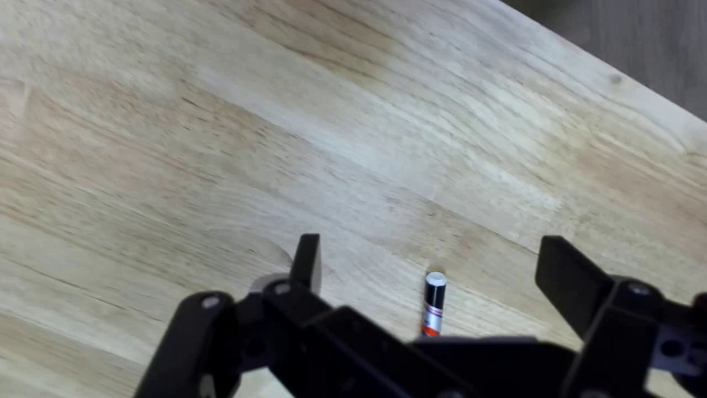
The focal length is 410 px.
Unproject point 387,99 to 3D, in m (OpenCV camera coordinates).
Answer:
(0.022, -0.071, 0.283)

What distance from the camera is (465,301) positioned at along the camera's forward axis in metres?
0.339

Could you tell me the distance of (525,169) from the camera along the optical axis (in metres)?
0.299

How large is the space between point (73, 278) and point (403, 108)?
0.984ft

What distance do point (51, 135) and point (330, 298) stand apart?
0.792 feet

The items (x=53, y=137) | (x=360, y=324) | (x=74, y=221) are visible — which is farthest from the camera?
(x=74, y=221)

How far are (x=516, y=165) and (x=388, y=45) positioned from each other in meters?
0.127

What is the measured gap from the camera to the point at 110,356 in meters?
0.362

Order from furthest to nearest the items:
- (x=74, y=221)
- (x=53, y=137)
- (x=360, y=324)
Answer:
1. (x=74, y=221)
2. (x=53, y=137)
3. (x=360, y=324)

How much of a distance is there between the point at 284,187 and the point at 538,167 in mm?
189

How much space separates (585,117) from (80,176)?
1.215ft

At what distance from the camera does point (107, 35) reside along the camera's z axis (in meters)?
0.270

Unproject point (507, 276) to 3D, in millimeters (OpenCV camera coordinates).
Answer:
(123, 61, 330)

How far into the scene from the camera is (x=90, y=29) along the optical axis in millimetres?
269

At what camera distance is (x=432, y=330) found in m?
0.333

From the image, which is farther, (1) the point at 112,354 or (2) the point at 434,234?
(1) the point at 112,354

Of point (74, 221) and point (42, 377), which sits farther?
point (42, 377)

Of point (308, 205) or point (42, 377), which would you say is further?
point (42, 377)

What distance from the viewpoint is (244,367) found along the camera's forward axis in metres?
0.115

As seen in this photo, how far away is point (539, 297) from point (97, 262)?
363mm

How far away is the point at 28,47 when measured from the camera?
0.897 ft

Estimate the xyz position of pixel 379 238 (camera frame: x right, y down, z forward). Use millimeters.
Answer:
(19, 29, 319)

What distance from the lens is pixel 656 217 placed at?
311 millimetres
